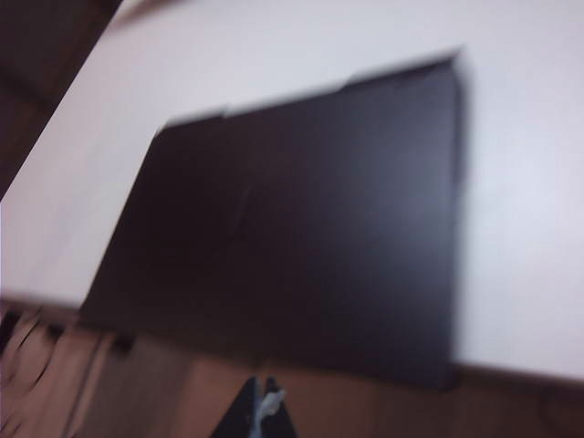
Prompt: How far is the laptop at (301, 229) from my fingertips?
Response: 23.4 centimetres

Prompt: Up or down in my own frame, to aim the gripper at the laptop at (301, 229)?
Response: down

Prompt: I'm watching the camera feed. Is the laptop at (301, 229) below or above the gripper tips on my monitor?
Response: above

